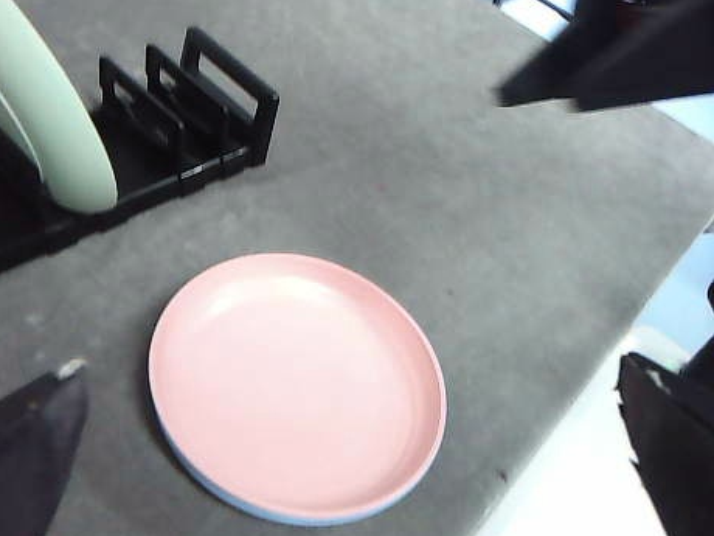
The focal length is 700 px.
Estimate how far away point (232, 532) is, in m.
0.419
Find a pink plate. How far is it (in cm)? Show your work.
Pixel: (300, 395)
Edges: (151, 389), (444, 389)
Apparent size = 444 - 151 = 293 px
Real size ≈ 19.8 cm
Depth = focal length · real size / apparent size = 700 · 19.8 / 293 = 47.3 cm
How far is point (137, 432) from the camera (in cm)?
44.6
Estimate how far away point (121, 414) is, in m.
0.451
